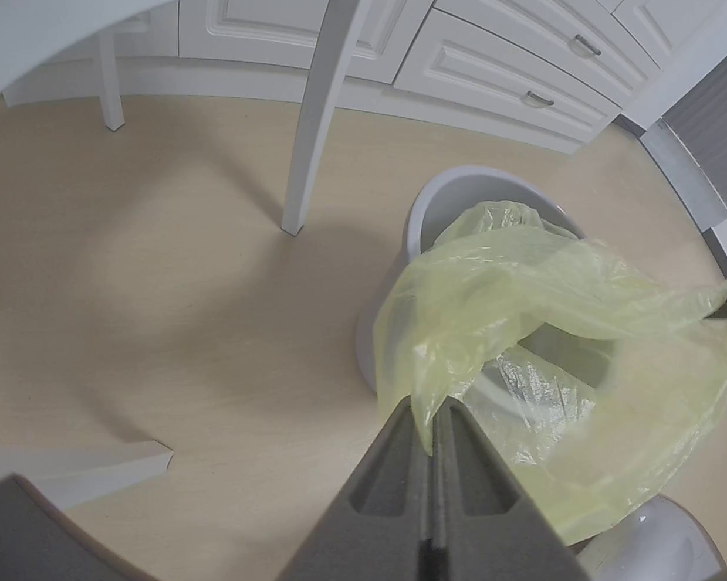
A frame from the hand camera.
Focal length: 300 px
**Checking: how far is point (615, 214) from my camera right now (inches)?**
The distance between the lens and point (615, 214) is 32.1 inches.

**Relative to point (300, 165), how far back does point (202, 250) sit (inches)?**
The additional distance from the camera to point (202, 250), beyond point (300, 165), is 3.0 inches.

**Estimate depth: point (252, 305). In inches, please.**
The range from the camera to point (252, 305) is 15.2 inches.

